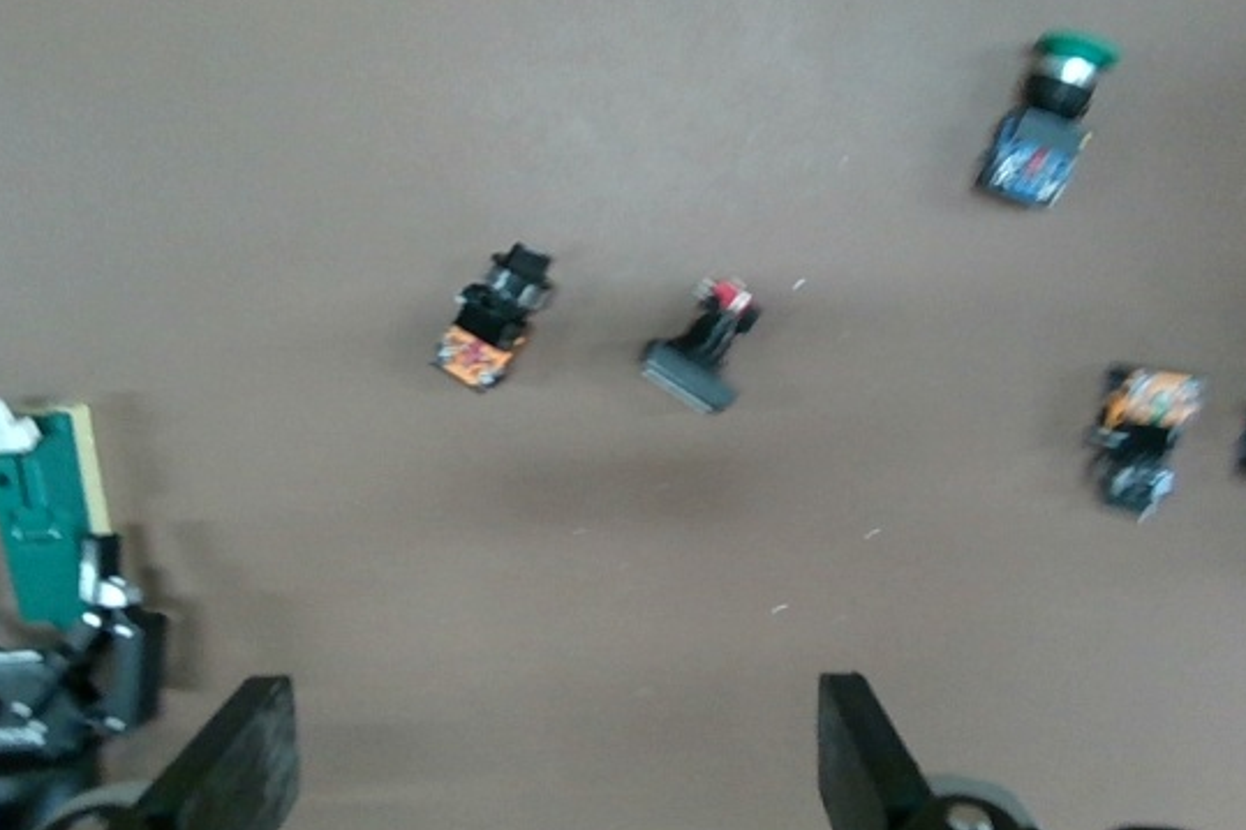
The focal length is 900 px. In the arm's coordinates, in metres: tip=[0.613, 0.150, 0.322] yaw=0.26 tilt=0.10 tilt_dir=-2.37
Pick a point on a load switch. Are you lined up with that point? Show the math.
Load switch: pixel (31, 500)
Where the gripper would land: (640, 390)
Error right in the image: about -0.321 m
Error up in the image: about -0.053 m
Image right, in the arm's axes = (cos(yaw), sin(yaw)) = (cos(0.26), sin(0.26)) = (0.966, 0.257)
Image up, in the arm's axes = (-sin(yaw), cos(yaw)) = (-0.257, 0.966)
Move = error right * image right + error up * image up = -0.321 * (0.966, 0.257) + (-0.053) * (-0.257, 0.966) = (-0.296, -0.134) m
Goal = tip + move = (0.613, 0.150) + (-0.296, -0.134) = (0.317, 0.016) m
Length of the move = sqrt((-0.296)^2 + (-0.134)^2) = 0.325 m
Lined up (within 0.02 m)? 0.325 >= 0.02, so no
